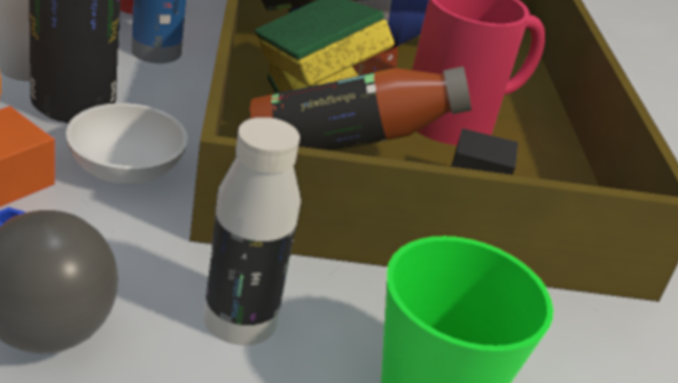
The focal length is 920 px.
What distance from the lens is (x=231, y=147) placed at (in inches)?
20.82

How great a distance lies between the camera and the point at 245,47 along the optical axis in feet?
2.59

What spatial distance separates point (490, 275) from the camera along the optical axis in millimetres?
491

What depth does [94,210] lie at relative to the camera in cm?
57.7

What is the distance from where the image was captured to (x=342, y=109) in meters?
0.61

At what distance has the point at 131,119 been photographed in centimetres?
63.8

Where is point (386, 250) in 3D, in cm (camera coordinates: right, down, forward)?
(2.9, 3.6, 57.5)

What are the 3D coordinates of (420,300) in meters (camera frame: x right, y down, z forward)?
(0.043, 0.058, 0.499)

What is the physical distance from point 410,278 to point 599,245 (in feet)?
0.50

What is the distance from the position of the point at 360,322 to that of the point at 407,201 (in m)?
0.08

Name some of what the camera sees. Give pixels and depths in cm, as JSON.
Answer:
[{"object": "sponge", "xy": [325, 38], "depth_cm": 62.5}, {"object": "bowl", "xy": [126, 143], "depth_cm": 63.5}]

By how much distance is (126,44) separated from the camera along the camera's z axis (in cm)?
76.4

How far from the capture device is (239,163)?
0.45 meters
